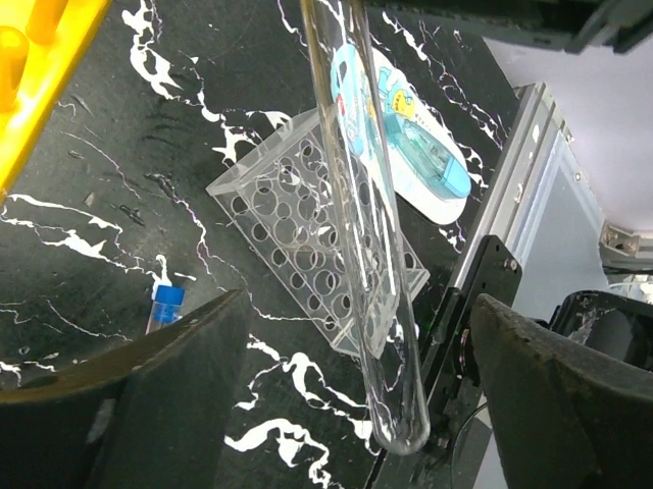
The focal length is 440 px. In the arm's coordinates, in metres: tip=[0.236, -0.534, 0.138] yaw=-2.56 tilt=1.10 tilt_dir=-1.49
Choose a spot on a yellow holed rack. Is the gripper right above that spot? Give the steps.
Yellow holed rack: pixel (13, 41)
Where the gripper would land: (208, 285)
Offset right in the picture ≈ -0.090 m
Offset up in the picture ≈ 0.072 m
Picture right, in the arm's axes = (cos(yaw), sin(yaw)) = (cos(-2.56), sin(-2.56)) = (-0.836, -0.549)
Picture up, in the arm's axes = (-sin(yaw), cos(yaw)) = (0.549, -0.836)
Move = offset right · picture right + offset up · picture up = -0.090 · (-0.836, -0.549) + 0.072 · (0.549, -0.836) = (0.115, -0.011) m
Target = tip + move = (0.236, -0.534) + (0.115, -0.011) = (0.351, -0.545) m
Length of the move = √(0.115² + (-0.011)²) = 0.116 m
Lined up (within 0.02 m)? 0.116 ≥ 0.02, so no
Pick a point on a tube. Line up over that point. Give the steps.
Tube: pixel (329, 19)
Where the gripper would land: (208, 285)
Offset right in the picture ≈ -0.027 m, after correcting for the viewing angle (in raw pixels, the point is right of the landing spot)
Offset up in the picture ≈ 0.079 m
Picture right, in the arm's axes = (cos(yaw), sin(yaw)) = (cos(-2.56), sin(-2.56)) = (-0.836, -0.549)
Picture up, in the arm's axes = (-sin(yaw), cos(yaw)) = (0.549, -0.836)
Move = offset right · picture right + offset up · picture up = -0.027 · (-0.836, -0.549) + 0.079 · (0.549, -0.836) = (0.066, -0.051) m
Target = tip + move = (0.236, -0.534) + (0.066, -0.051) = (0.302, -0.585) m
Length of the move = √(0.066² + (-0.051)²) = 0.083 m
Already lined up (within 0.02 m)? 0.083 ≥ 0.02, so no
